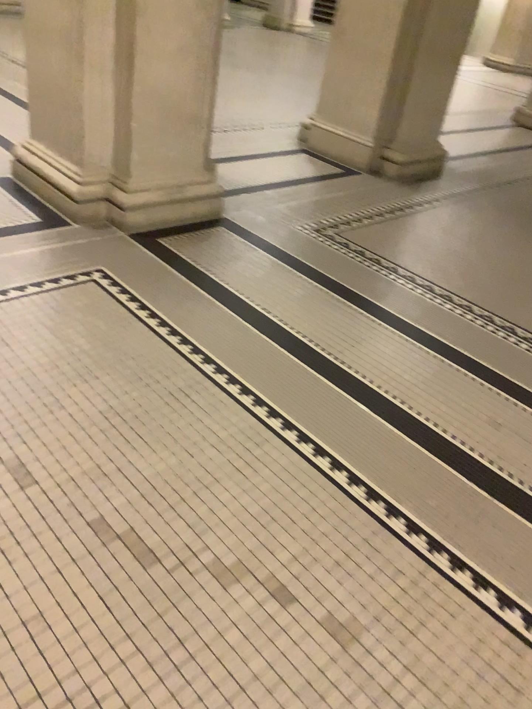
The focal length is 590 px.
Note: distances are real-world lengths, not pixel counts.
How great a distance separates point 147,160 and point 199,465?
6.60ft

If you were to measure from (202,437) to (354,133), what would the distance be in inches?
148

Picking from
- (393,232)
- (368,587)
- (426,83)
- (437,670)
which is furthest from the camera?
(426,83)

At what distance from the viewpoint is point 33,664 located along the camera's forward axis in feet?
4.35

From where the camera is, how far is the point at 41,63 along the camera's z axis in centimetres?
328

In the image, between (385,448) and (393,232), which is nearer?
(385,448)

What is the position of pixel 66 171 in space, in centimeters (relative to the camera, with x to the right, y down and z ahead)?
(-115, -101, 340)

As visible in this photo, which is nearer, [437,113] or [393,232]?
[393,232]

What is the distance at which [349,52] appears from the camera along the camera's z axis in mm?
4812

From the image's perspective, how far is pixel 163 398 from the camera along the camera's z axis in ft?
7.13

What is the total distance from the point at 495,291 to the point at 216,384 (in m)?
1.98

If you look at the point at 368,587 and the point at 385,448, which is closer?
the point at 368,587

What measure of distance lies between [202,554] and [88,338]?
113 cm

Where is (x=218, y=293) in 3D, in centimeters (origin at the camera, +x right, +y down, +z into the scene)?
(-23, -26, 289)

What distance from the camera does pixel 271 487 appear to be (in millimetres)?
1889

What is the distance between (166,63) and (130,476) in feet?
7.36

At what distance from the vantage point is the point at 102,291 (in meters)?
2.75

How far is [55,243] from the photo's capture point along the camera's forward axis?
308 cm

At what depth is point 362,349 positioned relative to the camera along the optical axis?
2670 mm

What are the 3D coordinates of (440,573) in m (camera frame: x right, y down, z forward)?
(0.51, 0.66, 1.71)

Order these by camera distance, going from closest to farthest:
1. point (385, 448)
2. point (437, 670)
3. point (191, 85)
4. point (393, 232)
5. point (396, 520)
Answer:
point (437, 670)
point (396, 520)
point (385, 448)
point (191, 85)
point (393, 232)

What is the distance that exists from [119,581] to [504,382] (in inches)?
72.3

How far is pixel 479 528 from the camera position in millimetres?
1870
